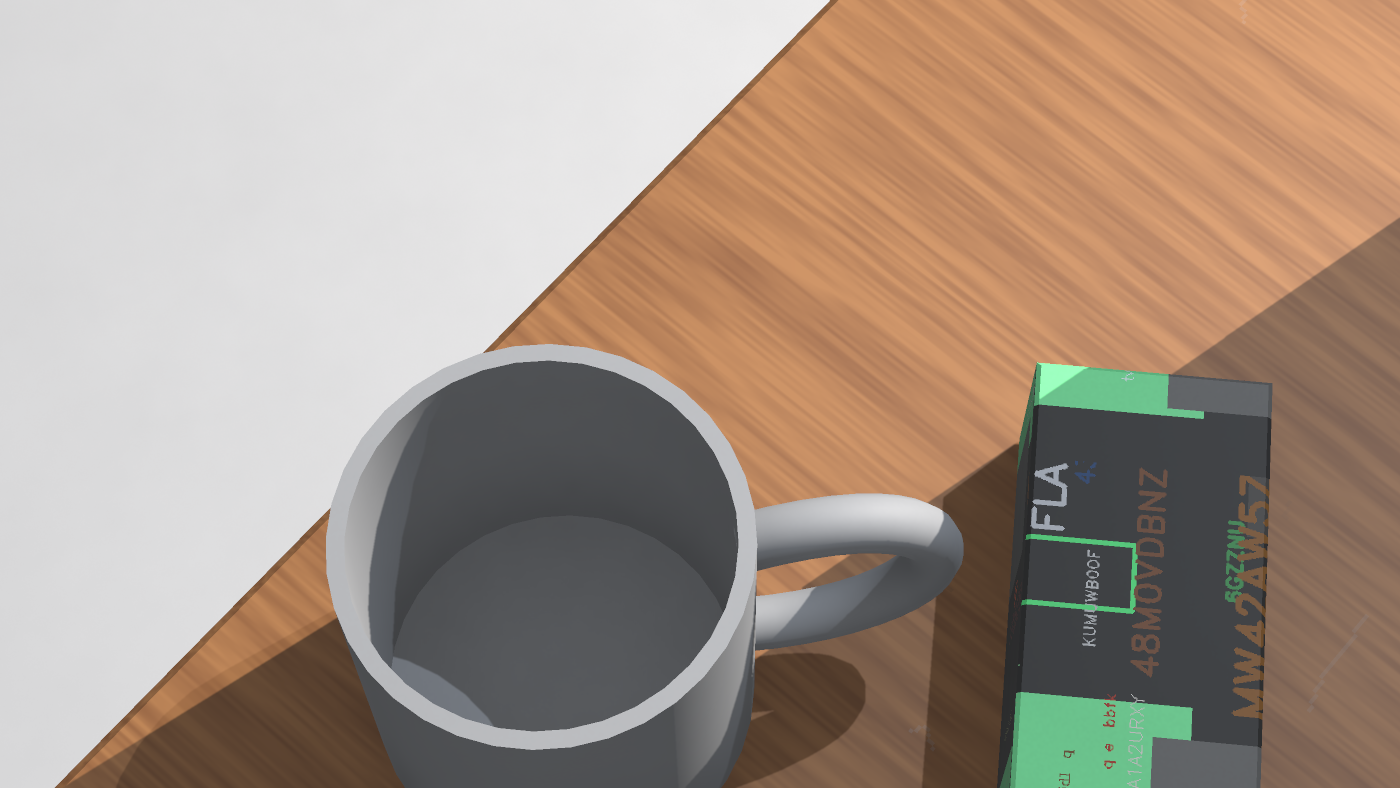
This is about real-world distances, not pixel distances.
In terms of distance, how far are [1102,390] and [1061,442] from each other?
0.041 ft

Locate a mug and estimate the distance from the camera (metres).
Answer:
[585, 575], 0.570 metres

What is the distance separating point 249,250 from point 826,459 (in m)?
1.049

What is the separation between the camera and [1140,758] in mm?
520

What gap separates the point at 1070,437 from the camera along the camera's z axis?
1.783 feet

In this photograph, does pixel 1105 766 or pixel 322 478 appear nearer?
pixel 1105 766

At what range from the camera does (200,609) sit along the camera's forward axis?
1.519m

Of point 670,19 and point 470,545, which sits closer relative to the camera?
point 470,545

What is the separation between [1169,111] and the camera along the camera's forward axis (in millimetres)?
611

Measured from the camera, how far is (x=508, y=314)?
1.580m

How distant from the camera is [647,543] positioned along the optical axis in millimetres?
573

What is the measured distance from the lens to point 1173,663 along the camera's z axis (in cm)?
52.7

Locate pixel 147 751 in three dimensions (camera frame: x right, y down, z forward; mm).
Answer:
(-101, 65, 562)

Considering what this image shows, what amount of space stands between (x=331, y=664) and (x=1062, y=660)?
13.7 centimetres

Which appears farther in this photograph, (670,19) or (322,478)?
(670,19)

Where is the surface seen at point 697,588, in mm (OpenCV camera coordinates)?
(0, 36, 569)

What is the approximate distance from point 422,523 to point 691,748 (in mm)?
68

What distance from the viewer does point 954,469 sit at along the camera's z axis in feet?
1.910
